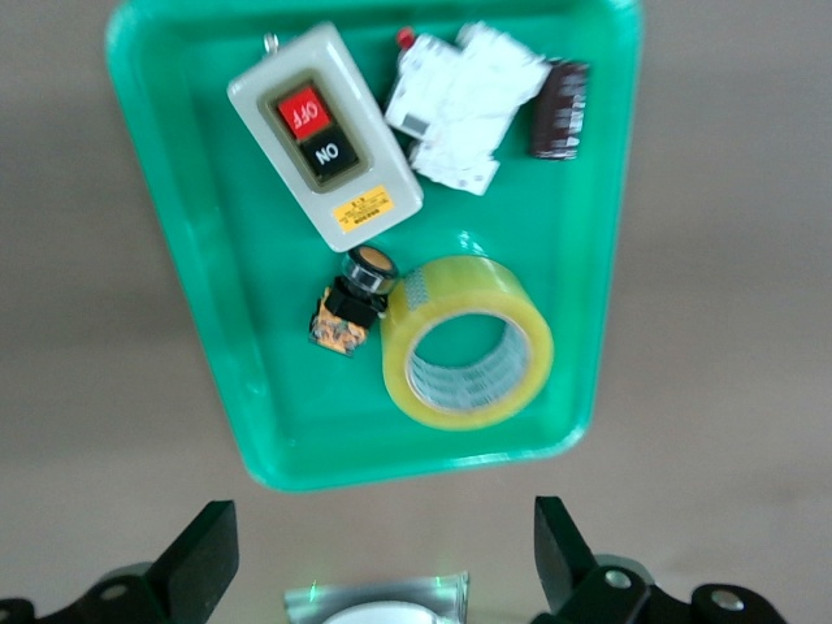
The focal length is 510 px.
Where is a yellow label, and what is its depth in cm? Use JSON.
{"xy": [371, 204], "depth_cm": 26.1}
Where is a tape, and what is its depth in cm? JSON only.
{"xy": [484, 393], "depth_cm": 35.6}
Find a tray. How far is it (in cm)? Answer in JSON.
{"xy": [316, 421], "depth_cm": 39.4}
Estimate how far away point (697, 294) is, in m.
0.38
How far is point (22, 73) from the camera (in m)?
0.26
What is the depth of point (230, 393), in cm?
34.0
